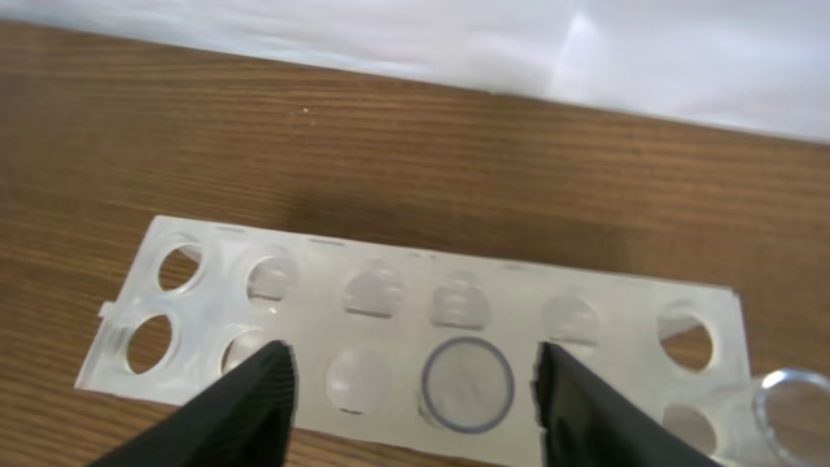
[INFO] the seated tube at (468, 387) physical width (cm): 2.5
